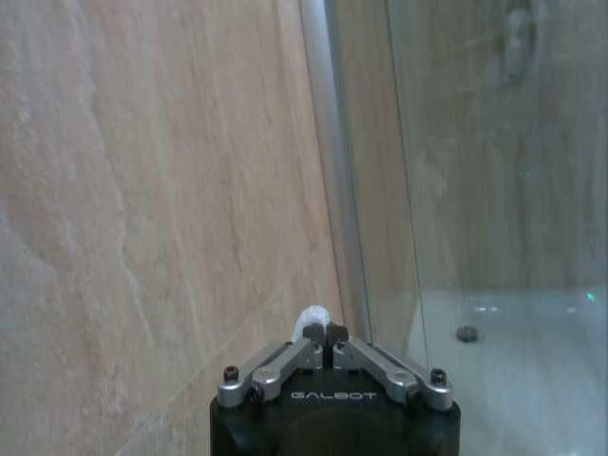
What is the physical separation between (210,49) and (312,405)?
0.247m

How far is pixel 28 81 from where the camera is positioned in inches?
6.31

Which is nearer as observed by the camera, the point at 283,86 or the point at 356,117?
the point at 283,86

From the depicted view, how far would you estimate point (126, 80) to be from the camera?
205 mm

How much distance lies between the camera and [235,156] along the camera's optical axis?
0.968 ft

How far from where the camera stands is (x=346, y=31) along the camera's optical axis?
1.493 ft

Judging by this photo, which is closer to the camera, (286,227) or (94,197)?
(94,197)

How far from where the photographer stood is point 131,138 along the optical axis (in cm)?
20.6

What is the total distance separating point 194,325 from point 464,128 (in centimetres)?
47.0

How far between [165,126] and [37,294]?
4.50 inches

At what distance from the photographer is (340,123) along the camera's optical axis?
0.469 meters

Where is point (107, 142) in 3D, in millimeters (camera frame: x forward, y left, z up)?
(193, 125, 43)

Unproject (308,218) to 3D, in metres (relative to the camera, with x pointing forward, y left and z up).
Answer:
(0.421, -0.001, 0.014)

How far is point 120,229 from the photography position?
196 mm

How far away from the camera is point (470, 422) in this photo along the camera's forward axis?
0.509 m

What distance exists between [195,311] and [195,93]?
13.4 cm

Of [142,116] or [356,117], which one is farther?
[356,117]

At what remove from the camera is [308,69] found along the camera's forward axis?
44.4 cm

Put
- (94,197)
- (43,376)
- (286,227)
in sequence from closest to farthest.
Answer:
(43,376) → (94,197) → (286,227)

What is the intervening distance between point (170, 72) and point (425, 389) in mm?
235

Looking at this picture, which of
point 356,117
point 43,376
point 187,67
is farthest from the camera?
point 356,117

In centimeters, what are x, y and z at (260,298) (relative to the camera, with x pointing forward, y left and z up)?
(31.7, 4.7, -5.1)
